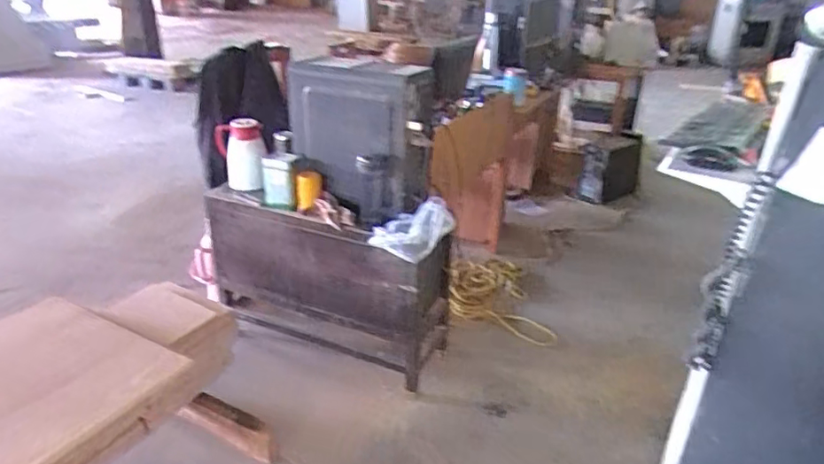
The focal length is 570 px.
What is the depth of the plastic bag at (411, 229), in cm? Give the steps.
Edge pixels: (368, 244), (445, 202)
Real size ~ 26.3 cm
Apparent size = sqrt((445 - 368)**2 + (244 - 202)**2) = 88 px
Depth = focal length * real size / apparent size = 570 * 26.3 / 88 = 170.4 cm
